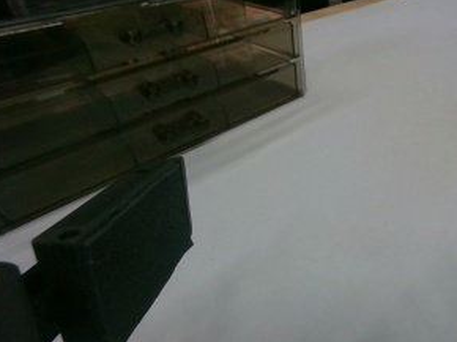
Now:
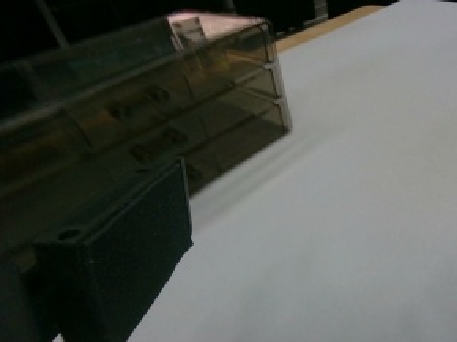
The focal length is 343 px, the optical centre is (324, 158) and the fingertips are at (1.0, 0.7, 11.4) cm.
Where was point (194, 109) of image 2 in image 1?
[208, 51]
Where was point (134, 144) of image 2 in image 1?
[141, 76]
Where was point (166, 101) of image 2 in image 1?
[180, 34]
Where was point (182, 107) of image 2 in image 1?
[195, 47]
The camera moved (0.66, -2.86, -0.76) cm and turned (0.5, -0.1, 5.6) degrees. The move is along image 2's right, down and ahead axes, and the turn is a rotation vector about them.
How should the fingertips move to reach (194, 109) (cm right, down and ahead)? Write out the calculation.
In image 1: (208, 51)
Lens distortion: small
With the camera's turn undone = (208, 51) rotated by (-0.5, 0.1, -5.6) degrees = (199, 66)
Disparity in y = 66 - 109 = -43 px
Pixels from centre = 66 - 158 = -92 px
Depth = (focal length * move down - pixels from centre * move ahead) / disparity = (343 * (-2.86) - (-92) * (-0.76)) / (-43) = (-980.98 - 69.92) / (-43) = -1050.9 / (-43) = 24.4 cm
Right of the camera = (x - centre x) * depth / focal length = (194 - 324) * 24.4 / 343 = -9.2 cm
Down from the camera = (y - centre y) * depth / focal length = (109 - 158) * 24.4 / 343 = -3.5 cm
From the fingertips = (right, down, depth) - fingertips = (-9.2, -3.5, 24.4) - (1.0, 0.7, 11.4) = (-10.2, -4.2, 13.0) cm
Between the fingers? no
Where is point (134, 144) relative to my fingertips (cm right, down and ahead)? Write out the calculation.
In image 1: (141, 76)
Lens distortion: small
With the camera's turn undone = (141, 76) rotated by (-0.5, 0.1, -5.6) degrees = (135, 97)
Disparity in y = 97 - 144 = -47 px
Pixels from centre = 97 - 158 = -61 px
Depth = (focal length * move down - pixels from centre * move ahead) / disparity = (343 * (-2.86) - (-61) * (-0.76)) / (-47) = (-980.98 - 46.36) / (-47) = -1027.34 / (-47) = 21.9 cm
Right of the camera = (x - centre x) * depth / focal length = (134 - 324) * 21.9 / 343 = -12.1 cm
Down from the camera = (y - centre y) * depth / focal length = (144 - 158) * 21.9 / 343 = -0.9 cm
From the fingertips = (right, down, depth) - fingertips = (-12.1, -0.9, 21.9) - (1.0, 0.7, 11.4) = (-13.1, -1.6, 10.5) cm
Between the fingers? no
